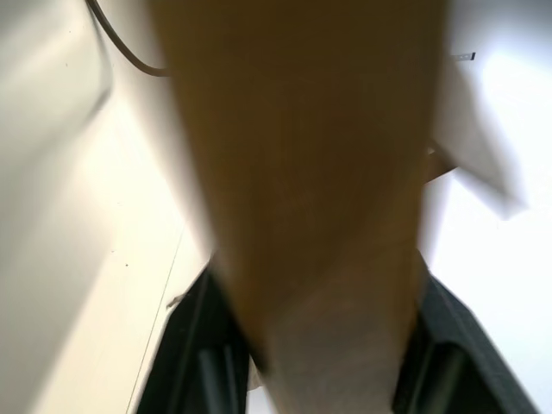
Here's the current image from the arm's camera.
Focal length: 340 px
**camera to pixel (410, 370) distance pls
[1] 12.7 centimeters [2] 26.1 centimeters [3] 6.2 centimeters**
[3]

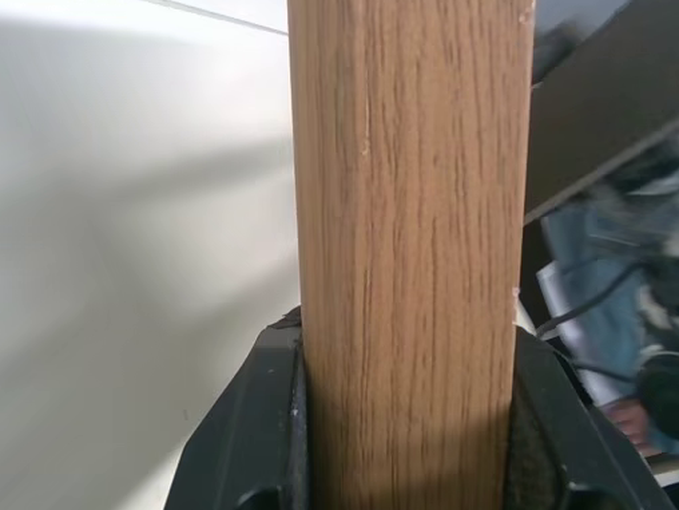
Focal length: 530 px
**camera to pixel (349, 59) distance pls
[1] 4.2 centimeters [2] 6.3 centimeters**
[2]

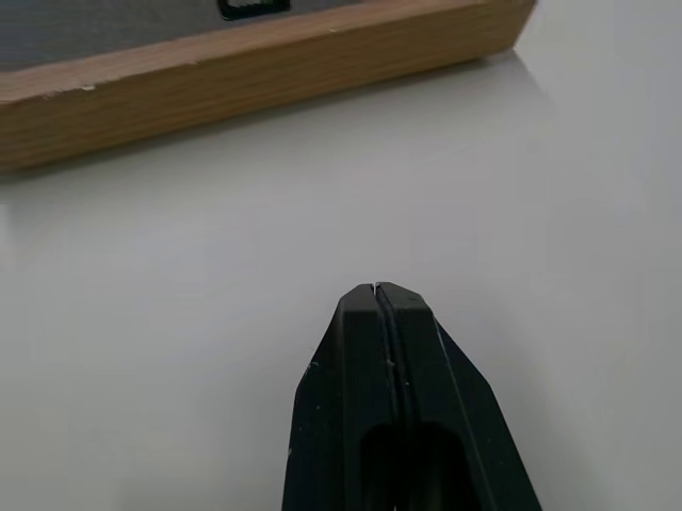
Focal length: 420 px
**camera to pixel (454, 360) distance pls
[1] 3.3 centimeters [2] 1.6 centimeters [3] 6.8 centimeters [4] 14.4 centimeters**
[3]

